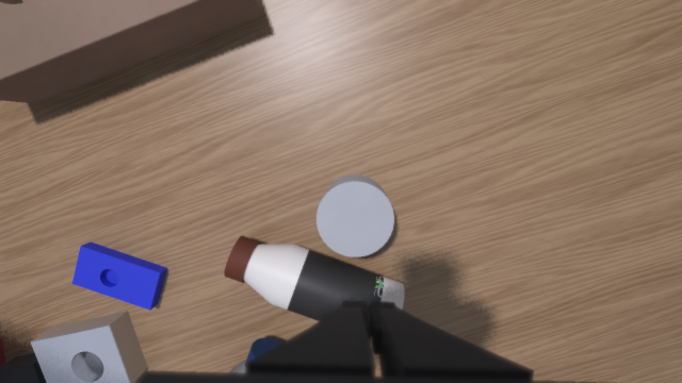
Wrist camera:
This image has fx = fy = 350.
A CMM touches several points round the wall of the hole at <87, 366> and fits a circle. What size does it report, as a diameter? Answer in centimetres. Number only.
2.5

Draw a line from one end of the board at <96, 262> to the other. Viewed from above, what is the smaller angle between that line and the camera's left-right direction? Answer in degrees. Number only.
19

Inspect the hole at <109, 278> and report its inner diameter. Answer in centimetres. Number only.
1.4

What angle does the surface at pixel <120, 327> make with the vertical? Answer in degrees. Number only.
0

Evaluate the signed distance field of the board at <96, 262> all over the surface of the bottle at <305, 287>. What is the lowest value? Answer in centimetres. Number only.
5.6

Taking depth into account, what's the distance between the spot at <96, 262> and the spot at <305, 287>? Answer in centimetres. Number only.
16.4

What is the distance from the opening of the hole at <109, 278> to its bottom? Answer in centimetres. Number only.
0.6

